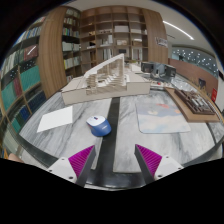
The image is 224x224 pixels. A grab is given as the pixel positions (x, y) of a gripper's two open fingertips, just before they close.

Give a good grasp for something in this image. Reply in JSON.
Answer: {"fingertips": [[91, 136], [113, 125]]}

